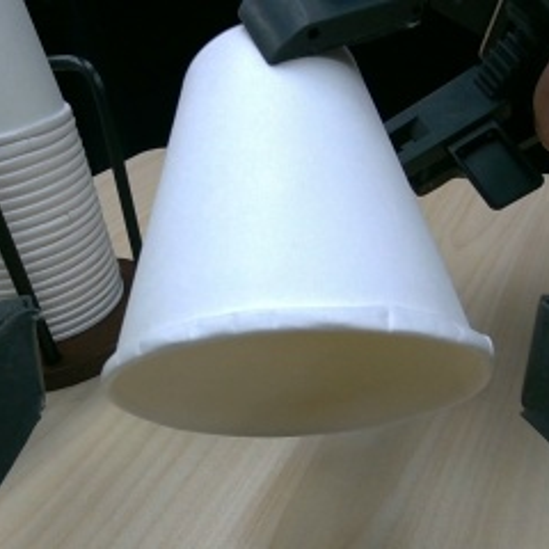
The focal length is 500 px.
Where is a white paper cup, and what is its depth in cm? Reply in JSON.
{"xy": [261, 218], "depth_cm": 7.8}
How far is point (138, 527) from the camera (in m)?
0.165
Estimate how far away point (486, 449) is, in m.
0.174
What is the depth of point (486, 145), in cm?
16.9
